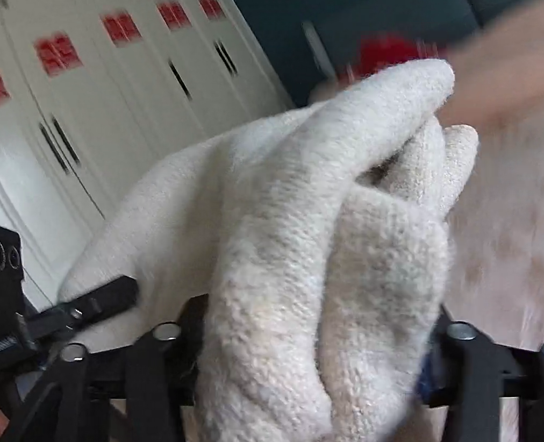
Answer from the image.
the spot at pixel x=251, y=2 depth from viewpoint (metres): 1.89
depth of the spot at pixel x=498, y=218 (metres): 0.54
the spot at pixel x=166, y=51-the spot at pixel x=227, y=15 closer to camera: spot at pixel x=166, y=51
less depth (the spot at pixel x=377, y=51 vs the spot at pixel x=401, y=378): spot at pixel x=401, y=378
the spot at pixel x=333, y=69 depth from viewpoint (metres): 1.79
